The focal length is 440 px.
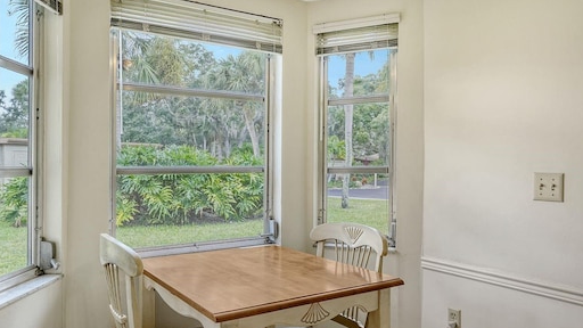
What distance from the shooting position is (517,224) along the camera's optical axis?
6.40ft

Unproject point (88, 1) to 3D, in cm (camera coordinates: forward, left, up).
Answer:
(205, 97, 77)

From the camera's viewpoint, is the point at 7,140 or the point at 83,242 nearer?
the point at 7,140

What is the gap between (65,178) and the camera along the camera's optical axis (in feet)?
6.39

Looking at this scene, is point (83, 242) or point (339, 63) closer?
point (83, 242)

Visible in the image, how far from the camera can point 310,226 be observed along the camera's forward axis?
281 cm

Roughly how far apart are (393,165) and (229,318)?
154cm

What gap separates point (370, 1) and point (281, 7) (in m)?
0.53

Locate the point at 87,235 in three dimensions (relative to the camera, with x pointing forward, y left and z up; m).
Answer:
(2.03, 0.97, -0.34)

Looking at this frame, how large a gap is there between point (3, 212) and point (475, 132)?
207cm

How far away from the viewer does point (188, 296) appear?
150 cm

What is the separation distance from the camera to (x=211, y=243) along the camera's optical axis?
255 centimetres

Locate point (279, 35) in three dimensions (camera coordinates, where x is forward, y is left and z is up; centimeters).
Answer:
(270, 8, 79)

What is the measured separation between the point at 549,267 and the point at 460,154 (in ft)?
2.04

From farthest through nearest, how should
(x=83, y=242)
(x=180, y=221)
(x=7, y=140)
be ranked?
(x=180, y=221), (x=83, y=242), (x=7, y=140)

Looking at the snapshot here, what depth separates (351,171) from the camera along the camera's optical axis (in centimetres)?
272

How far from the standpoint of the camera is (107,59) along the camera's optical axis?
212 cm

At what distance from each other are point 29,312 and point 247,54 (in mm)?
1781

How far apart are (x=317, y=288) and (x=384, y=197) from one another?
3.71 feet

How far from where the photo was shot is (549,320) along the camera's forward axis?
184cm

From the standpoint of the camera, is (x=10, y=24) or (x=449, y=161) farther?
(x=449, y=161)

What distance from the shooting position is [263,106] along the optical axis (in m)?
2.77

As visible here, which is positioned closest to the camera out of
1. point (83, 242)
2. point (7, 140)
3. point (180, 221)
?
point (7, 140)
